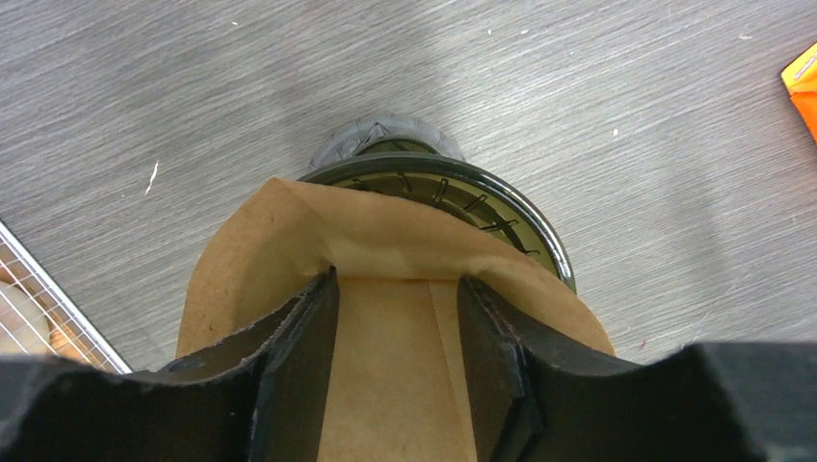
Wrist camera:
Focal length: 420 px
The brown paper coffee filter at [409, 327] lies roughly 0.017 metres from the fingertips.
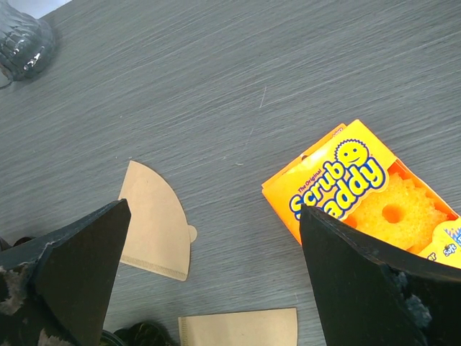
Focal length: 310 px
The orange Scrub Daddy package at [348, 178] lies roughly 0.153 metres from the fingertips.
